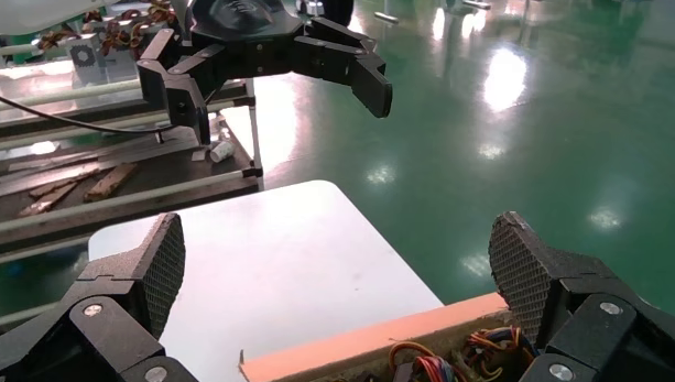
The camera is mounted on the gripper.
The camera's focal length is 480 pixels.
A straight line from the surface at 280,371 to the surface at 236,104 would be 1.227 meters long.
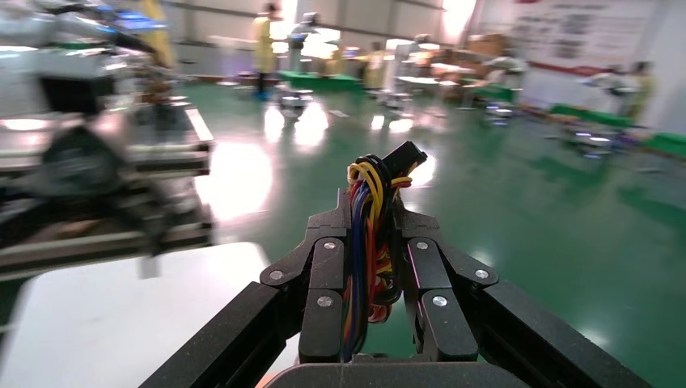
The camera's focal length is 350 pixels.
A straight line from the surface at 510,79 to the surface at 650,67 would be 1.843 meters long.
